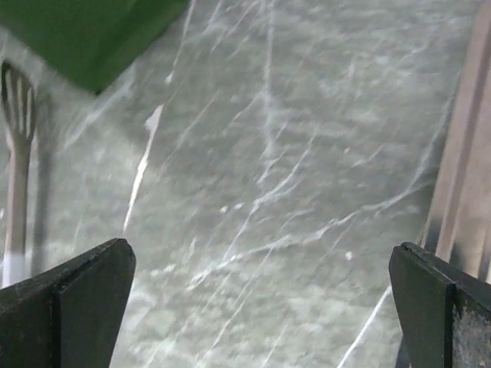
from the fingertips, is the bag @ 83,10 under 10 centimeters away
No.

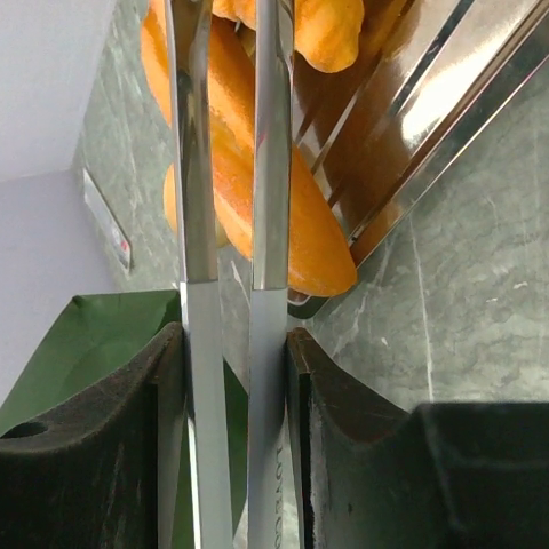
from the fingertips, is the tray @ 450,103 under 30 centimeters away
Yes.

